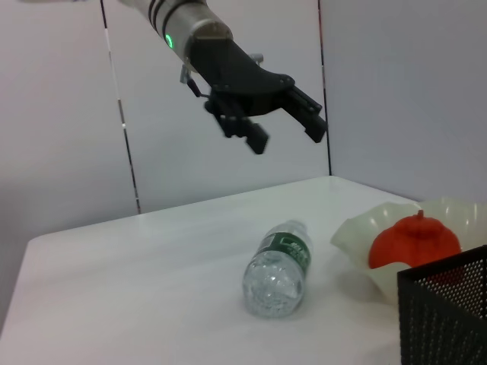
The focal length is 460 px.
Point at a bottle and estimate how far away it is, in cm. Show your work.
Position in the image: (275, 275)
Opposite edges: (249, 262), (305, 274)
Span in the image = √((305 - 249)² + (274 - 262)²) = 57 px
Physical span ≈ 5.5 cm
Depth = focal length × physical span / span in the image = 460 × 5.5 / 57 = 44.4 cm
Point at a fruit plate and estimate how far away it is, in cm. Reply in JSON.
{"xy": [466, 218], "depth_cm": 53.5}
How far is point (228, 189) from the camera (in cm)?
93.4
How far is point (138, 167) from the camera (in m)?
0.872
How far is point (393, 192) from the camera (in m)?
0.799
